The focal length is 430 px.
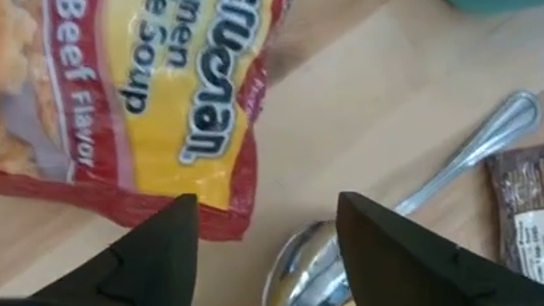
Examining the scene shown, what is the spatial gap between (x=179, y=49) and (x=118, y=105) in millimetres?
24

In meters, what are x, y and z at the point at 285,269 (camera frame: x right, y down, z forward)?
(0.005, 0.046, 0.172)

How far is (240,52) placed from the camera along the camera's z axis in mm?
132

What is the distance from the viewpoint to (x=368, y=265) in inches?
3.58

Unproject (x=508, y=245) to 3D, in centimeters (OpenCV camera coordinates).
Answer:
(12.1, 4.7, 23.1)

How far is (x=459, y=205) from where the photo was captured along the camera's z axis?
0.223m

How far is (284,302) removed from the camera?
166 millimetres

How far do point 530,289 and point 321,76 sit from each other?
0.142 metres

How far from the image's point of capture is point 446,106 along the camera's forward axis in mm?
219

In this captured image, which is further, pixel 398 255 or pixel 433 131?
pixel 433 131

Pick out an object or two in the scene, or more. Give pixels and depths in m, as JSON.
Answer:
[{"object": "red Maruchan ramen packet", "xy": [113, 41], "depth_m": 0.120}, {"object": "metal spoon", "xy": [305, 273], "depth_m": 0.170}]

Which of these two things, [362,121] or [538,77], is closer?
[362,121]

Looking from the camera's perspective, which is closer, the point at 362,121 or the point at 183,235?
the point at 183,235

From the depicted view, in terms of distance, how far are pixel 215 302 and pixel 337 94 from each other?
0.106 metres

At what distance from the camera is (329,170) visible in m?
0.198

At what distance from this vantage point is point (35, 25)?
0.118 meters

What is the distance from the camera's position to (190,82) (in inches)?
4.97
